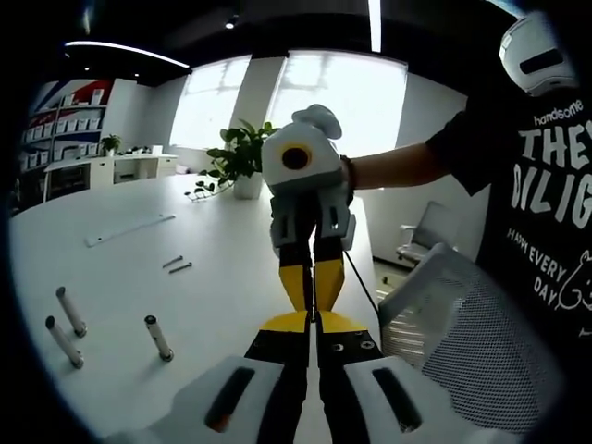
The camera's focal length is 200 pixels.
Checking the spot at x=191, y=177 against the spot at x=425, y=240, the one with less depth is the spot at x=191, y=177.
A straight line from the spot at x=191, y=133 to the spot at x=232, y=325 would be 3.94 m long.
In this image, the depth of the spot at x=157, y=174 is roughly 2.33 m.
